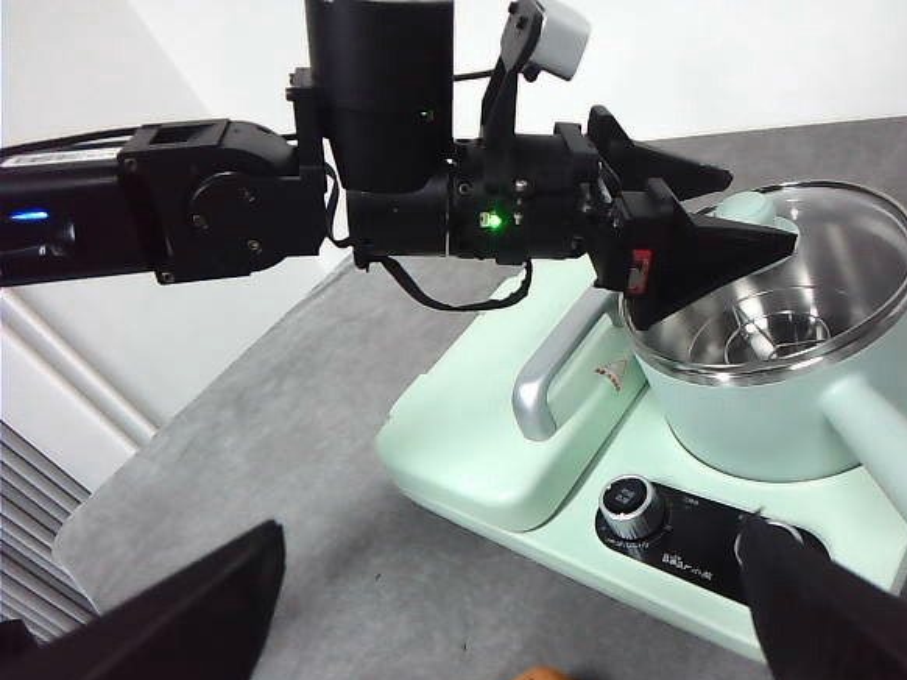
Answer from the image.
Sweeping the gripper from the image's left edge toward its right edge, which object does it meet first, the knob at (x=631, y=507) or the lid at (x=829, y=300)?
The knob
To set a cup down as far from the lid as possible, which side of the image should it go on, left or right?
Left
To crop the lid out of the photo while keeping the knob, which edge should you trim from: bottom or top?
Top
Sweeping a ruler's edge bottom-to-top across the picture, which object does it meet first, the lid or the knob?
The knob
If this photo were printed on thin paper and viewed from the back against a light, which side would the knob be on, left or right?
Left
